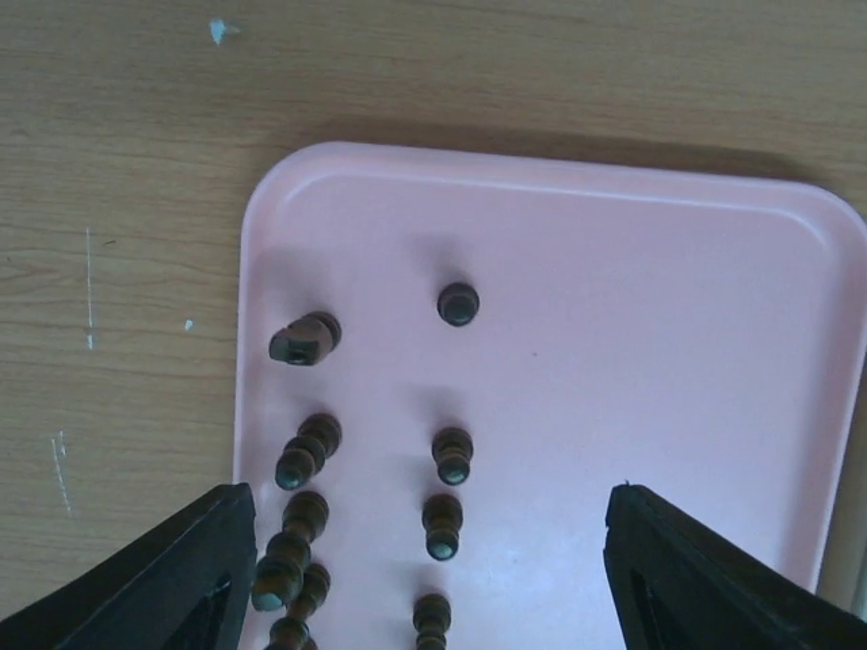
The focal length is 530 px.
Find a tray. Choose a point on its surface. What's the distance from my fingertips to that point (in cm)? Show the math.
Where the fingertips would meet: pixel (432, 518), depth: about 9.5 cm
Tray: pixel (652, 312), depth: about 19.4 cm
Forward = object depth - fingertip depth = 19.4 - 9.5 = 9.9 cm
Right of the fingertips: about 8.2 cm
Down from the fingertips: about -4.0 cm
Straight-line distance = sqrt(forward^2 + right^2 + down^2) = sqrt(9.9^2 + 8.2^2 + (-4.0)^2) = 13.5 cm
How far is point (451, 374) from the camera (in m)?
0.200
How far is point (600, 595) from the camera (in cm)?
21.1
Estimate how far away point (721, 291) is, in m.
0.193
